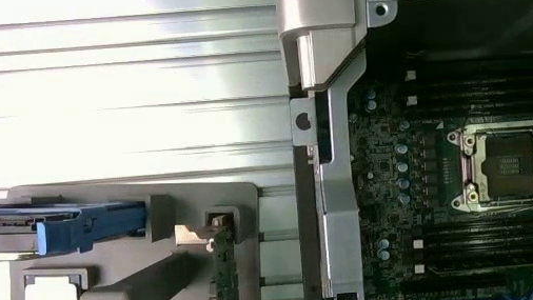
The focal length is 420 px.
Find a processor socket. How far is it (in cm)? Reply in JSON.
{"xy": [511, 157], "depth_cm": 34.7}
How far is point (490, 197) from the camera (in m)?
0.348
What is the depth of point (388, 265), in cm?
35.0
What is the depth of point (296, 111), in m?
0.212
